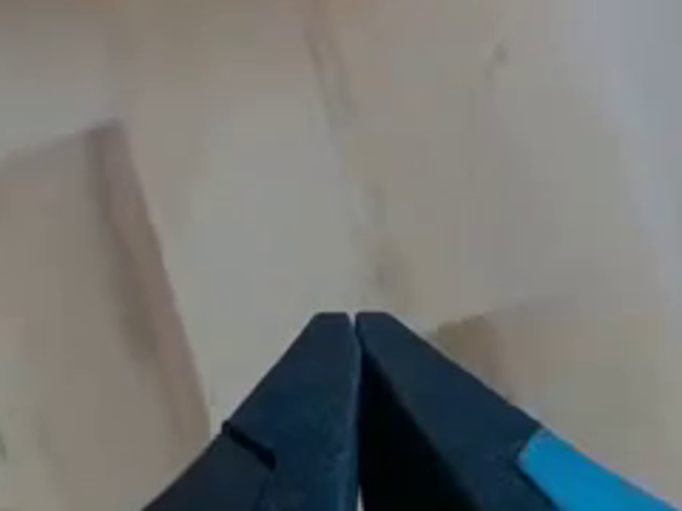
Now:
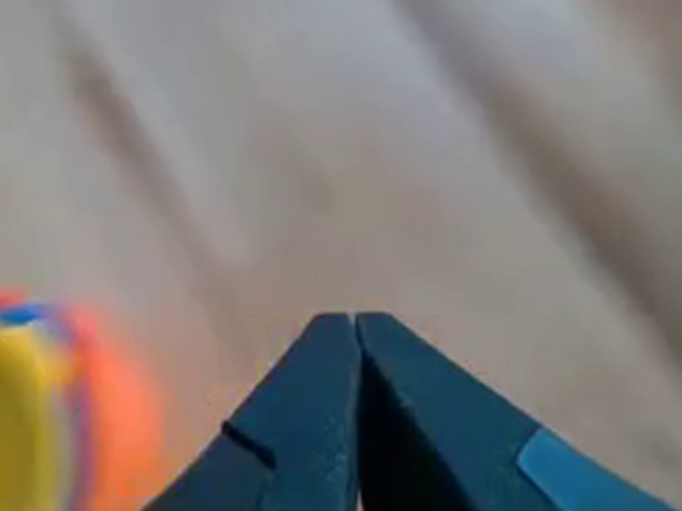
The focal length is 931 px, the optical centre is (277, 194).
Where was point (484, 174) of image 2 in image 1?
out of view
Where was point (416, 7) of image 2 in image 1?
out of view
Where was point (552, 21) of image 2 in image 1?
out of view
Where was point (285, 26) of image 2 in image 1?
out of view
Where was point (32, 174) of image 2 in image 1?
out of view
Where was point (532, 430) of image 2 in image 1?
on the gripper
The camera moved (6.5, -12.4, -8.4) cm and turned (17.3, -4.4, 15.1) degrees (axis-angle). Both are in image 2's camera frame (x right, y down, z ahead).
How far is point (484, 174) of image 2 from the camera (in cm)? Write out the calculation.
Same point in image 1: out of view, so can't triangulate
Estimated depth ~ 27.1 cm
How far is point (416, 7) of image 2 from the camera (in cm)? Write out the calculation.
Same point in image 1: out of view, so can't triangulate
Estimated depth ~ 29.0 cm
